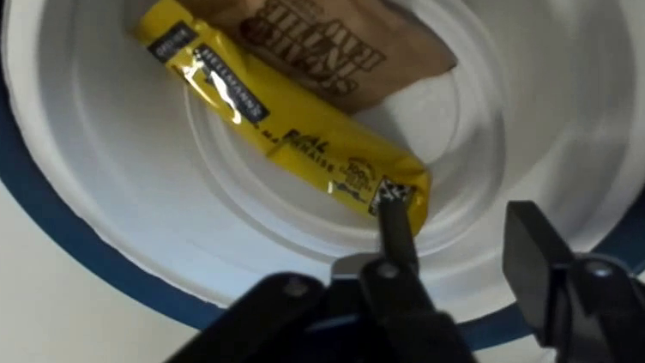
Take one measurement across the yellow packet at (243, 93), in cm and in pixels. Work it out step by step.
Real size ≈ 9.5 cm
Edge pixels: (139, 26), (427, 213)
Size in the image = √((427 - 139)² + (213 - 26)²) = 343 px
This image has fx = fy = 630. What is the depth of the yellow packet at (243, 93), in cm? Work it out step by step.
Distance from the camera = focal length · real size / size in the image = 630 · 9.5 / 343 = 17.4 cm
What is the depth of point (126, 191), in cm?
18.4
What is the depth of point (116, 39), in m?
0.164
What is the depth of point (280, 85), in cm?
16.8
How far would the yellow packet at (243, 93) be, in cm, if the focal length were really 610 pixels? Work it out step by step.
Distance from the camera = focal length · real size / size in the image = 610 · 9.5 / 343 = 16.9 cm
